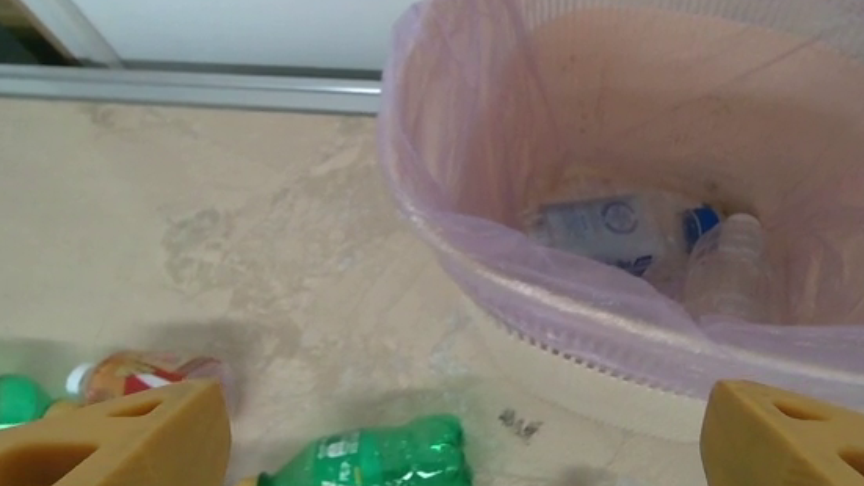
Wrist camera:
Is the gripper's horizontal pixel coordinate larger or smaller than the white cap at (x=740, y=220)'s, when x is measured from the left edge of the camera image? Smaller.
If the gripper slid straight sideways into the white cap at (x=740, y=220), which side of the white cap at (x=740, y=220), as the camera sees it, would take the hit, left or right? Left.
